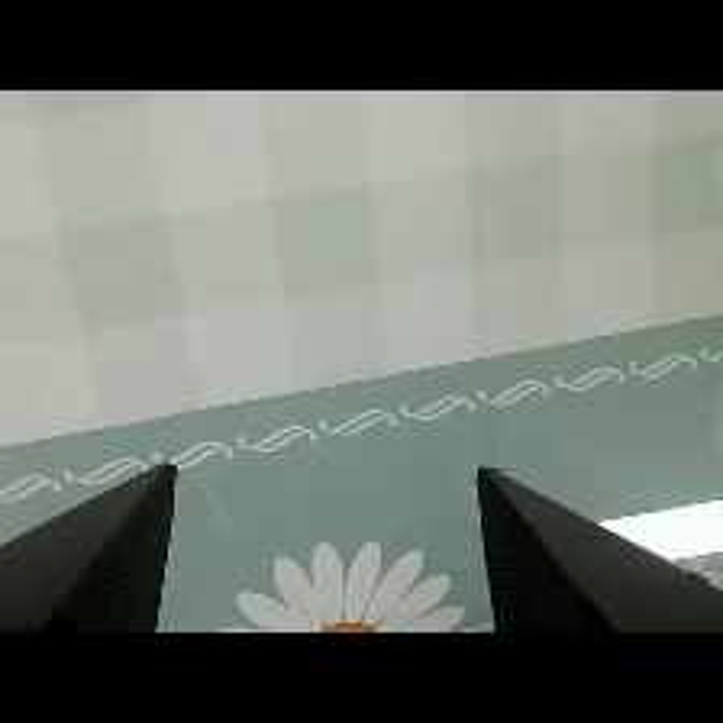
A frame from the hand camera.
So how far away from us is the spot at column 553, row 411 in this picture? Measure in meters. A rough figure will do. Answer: roughly 0.34 m
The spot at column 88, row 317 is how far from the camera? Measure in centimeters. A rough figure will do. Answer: roughly 29 cm
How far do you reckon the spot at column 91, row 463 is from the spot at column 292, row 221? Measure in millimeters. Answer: roughly 124 mm
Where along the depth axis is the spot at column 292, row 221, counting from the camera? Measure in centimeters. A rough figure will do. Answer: roughly 30 cm
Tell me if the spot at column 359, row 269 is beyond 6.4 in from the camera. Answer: yep
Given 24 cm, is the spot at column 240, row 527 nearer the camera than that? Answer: nope
